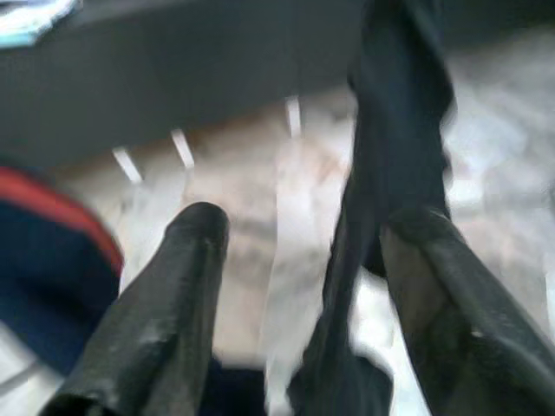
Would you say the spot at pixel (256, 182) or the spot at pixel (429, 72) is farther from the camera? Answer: spot at pixel (256, 182)
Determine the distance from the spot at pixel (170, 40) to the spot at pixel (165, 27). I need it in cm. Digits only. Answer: 2.9
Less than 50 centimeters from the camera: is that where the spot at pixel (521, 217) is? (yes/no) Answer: No
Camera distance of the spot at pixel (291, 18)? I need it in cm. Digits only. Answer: 83.1
